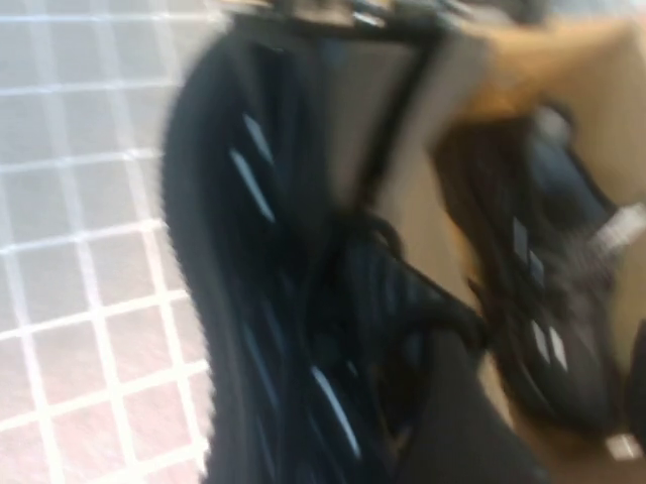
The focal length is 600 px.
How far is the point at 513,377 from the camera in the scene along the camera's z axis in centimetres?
45.0

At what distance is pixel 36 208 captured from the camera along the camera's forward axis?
36.1cm

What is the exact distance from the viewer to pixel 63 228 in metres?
0.365

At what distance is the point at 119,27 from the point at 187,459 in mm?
281

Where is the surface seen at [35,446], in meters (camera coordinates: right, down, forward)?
(-0.153, 0.108, 0.336)

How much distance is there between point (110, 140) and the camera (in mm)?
388

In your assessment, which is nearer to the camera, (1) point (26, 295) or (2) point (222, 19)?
(1) point (26, 295)

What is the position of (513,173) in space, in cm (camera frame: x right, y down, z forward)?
(13.5, -5.1, 41.3)

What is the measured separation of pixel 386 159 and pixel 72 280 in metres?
0.262

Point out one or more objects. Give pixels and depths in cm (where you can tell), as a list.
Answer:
- shoe (263, 253)
- box (525, 61): 40.7 cm

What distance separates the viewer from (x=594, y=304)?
433mm

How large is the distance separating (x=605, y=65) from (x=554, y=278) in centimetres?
15.5

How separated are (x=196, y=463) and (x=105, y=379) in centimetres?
7.5

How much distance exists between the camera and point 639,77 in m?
0.416

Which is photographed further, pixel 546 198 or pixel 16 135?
pixel 546 198

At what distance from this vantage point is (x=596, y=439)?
0.456 meters

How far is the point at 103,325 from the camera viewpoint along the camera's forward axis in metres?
0.363
